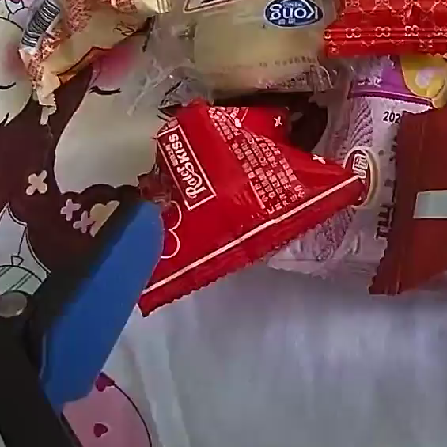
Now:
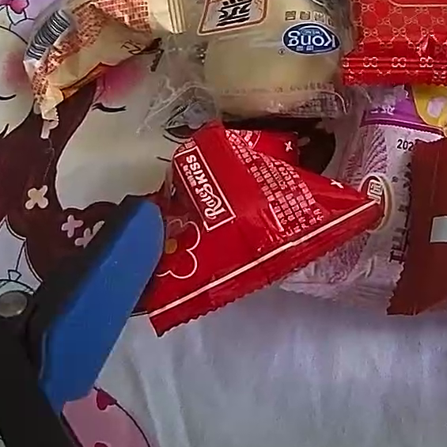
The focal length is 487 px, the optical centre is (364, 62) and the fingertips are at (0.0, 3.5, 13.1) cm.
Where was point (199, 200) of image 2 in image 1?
[181, 179]
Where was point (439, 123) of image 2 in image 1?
[428, 94]
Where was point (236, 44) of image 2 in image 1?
[220, 21]
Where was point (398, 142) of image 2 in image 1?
[384, 115]
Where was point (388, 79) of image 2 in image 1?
[373, 50]
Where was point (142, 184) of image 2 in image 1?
[135, 166]
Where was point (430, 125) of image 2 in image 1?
[418, 96]
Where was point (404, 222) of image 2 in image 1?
[390, 197]
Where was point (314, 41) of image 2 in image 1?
[296, 14]
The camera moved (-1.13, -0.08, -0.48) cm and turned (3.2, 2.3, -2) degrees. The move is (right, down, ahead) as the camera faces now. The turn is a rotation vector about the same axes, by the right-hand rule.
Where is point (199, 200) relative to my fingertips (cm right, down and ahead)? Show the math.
In image 1: (181, 179)
Lens distortion: large, but it mostly cancels out here
Corrected for the turn = (181, 179) rotated by (-3.2, -2.3, 2) degrees = (151, 203)
Parallax in x = 151 - 199 = -48 px
Pixels from centre = 151 - 364 = -213 px
Depth = (focal length * move right - pixels from centre * move ahead) / parallax = (487 * (-1.13) - (-213) * (-0.48)) / (-48) = (-550.31 - 102.24) / (-48) = -652.55 / (-48) = 13.6 cm
Right of the camera ~ -5.0 cm
Down from the camera ~ 4.1 cm
Offset = (right, down, depth) - fingertips = (-5.0, 4.1, 13.6) - (0.0, 3.5, 13.1) = (-5.0, 0.6, 0.5) cm
Between the fingers? maybe
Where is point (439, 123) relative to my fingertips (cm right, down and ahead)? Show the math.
In image 1: (428, 94)
Lens distortion: small
Corrected for the turn = (428, 94) rotated by (-3.2, -2.3, 2) degrees = (407, 123)
Parallax in x = 407 - 439 = -32 px
Pixels from centre = 407 - 364 = 43 px
Depth = (focal length * move right - pixels from centre * move ahead) / parallax = (487 * (-1.13) - 43 * (-0.48)) / (-32) = (-550.31 - (-20.64)) / (-32) = -529.67 / (-32) = 16.6 cm
Right of the camera = (x - centre x) * depth / focal length = (439 - 364) * 16.6 / 487 = 2.6 cm
Down from the camera = (y - centre y) * depth / focal length = (123 - 62) * 16.6 / 487 = 2.1 cm
Offset = (right, down, depth) - fingertips = (2.6, 2.1, 16.6) - (0.0, 3.5, 13.1) = (2.6, -1.4, 3.5) cm
Between the fingers? no
